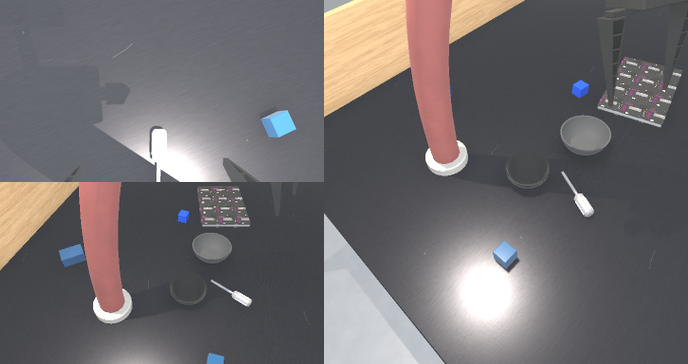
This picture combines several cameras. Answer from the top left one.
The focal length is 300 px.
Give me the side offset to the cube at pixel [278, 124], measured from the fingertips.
186 mm to the right
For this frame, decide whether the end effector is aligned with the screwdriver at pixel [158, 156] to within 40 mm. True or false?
False
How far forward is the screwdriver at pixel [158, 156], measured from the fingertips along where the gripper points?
213 mm
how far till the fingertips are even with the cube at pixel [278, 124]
229 mm
